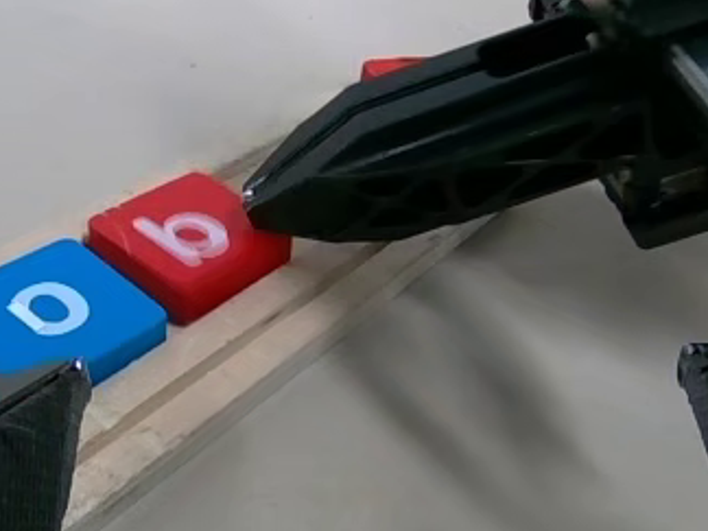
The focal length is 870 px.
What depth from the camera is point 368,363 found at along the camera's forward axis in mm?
181

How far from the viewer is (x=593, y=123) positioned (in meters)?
0.150

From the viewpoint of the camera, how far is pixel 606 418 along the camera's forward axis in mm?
178

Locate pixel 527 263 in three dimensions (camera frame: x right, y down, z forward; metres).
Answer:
(0.043, 0.000, 0.217)

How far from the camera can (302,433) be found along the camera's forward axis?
16.3 centimetres

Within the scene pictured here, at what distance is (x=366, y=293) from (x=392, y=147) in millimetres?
36

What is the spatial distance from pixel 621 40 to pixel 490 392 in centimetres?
7.3

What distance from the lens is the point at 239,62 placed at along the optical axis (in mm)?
282

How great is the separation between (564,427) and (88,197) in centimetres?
12.5

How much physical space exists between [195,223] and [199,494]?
5.9 centimetres

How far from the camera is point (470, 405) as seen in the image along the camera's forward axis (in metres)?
0.176

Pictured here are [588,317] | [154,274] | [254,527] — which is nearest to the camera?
[254,527]

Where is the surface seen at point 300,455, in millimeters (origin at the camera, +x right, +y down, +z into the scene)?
(-10, 35, 158)

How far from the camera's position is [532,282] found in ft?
0.694

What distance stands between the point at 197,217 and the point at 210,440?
5.0cm

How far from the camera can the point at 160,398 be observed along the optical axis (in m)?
0.153

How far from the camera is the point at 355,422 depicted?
167mm

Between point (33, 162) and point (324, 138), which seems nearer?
point (324, 138)

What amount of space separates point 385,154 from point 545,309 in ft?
0.212

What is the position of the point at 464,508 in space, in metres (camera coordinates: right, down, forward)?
(0.020, 0.044, 0.154)

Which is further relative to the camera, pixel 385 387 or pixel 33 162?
pixel 33 162

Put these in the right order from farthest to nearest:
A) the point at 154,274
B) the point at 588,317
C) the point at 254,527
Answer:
the point at 588,317
the point at 154,274
the point at 254,527
